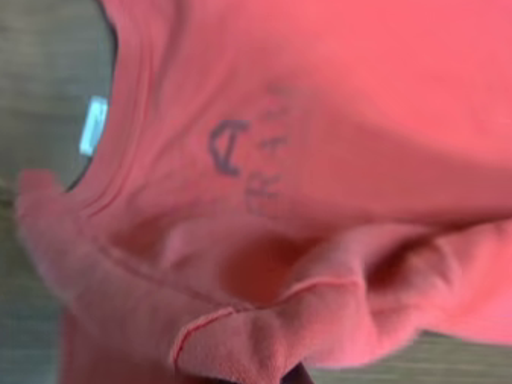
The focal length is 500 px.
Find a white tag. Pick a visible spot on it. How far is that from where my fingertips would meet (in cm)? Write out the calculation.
Where the fingertips would meet: at (264, 374), depth ≈ 9.5 cm
White tag: at (96, 116), depth ≈ 29.4 cm
Forward = object depth - fingertip depth = 29.4 - 9.5 = 19.9 cm
Right of the fingertips ≈ -10.2 cm
Down from the fingertips ≈ -8.4 cm
Distance = √(forward² + right² + down²) = √(19.9² + (-10.2)² + (-8.4)²) = 23.9 cm
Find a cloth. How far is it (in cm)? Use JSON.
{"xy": [427, 144], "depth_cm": 36.8}
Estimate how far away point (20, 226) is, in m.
0.28
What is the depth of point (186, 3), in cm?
30.9
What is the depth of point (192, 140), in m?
0.31
